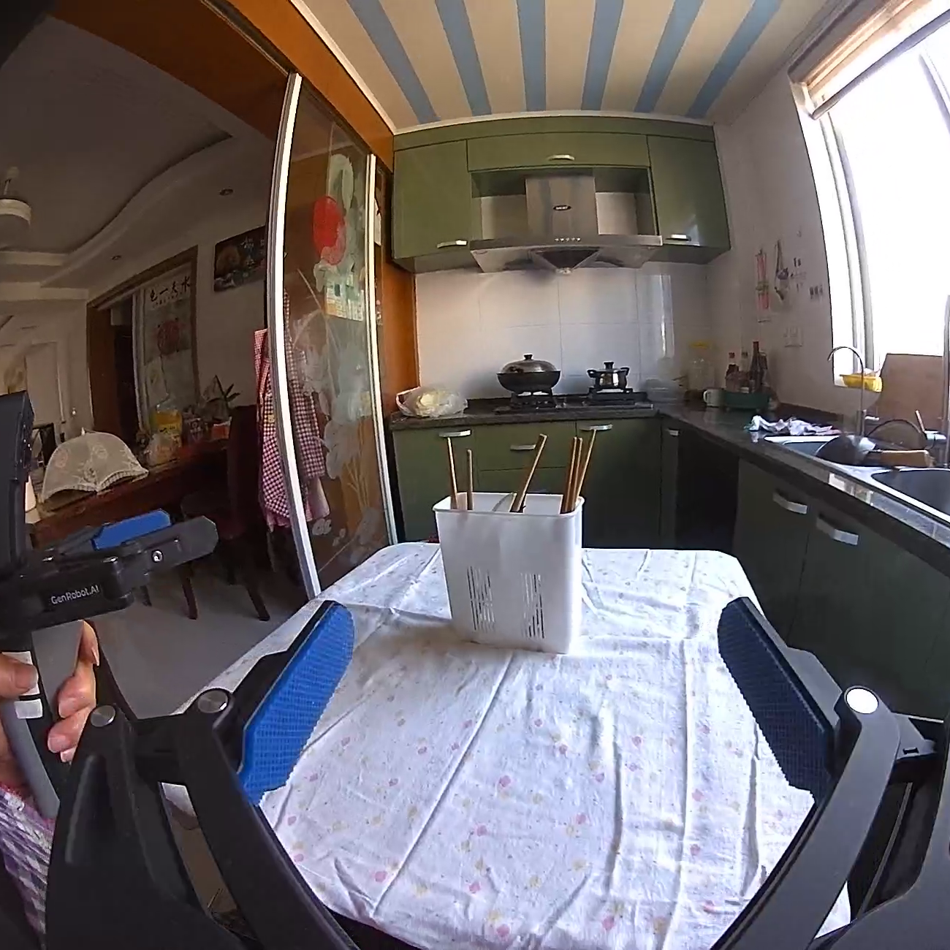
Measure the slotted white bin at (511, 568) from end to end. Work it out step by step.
Physical size ≈ 16.5 cm
Endpoints: (507, 647), (508, 493)
Size in pixels = √((508 - 507)² + (647 - 493)²) = 154 px
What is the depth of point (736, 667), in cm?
9.8
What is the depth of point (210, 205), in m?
2.147
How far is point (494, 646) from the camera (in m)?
0.467
